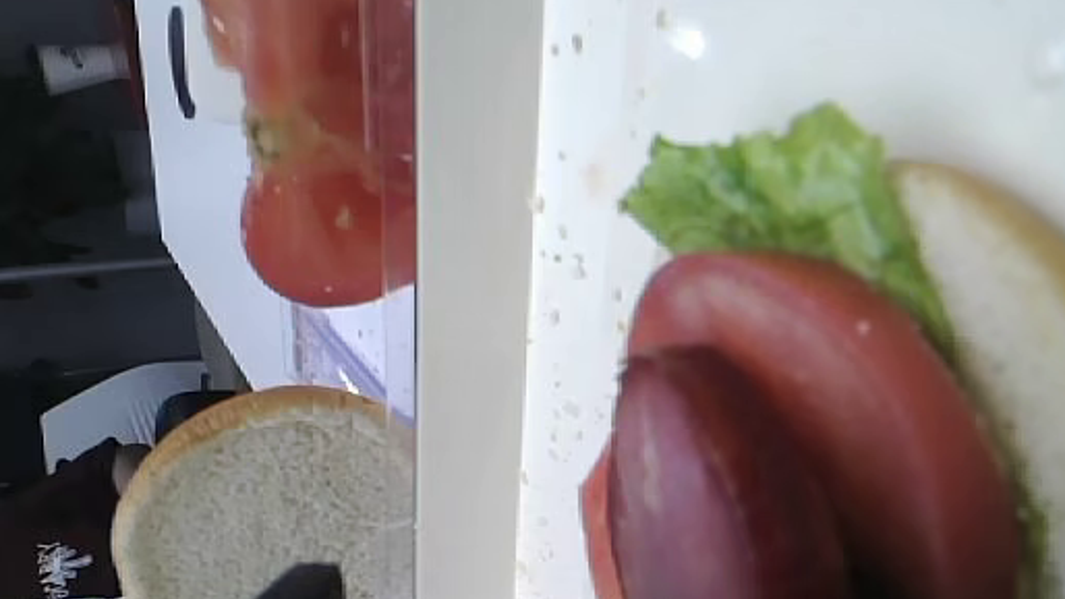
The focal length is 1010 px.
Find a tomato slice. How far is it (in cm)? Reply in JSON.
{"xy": [891, 440], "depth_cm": 10.4}
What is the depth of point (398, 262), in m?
0.23
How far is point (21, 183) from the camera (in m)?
2.84
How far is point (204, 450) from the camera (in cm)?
25.4
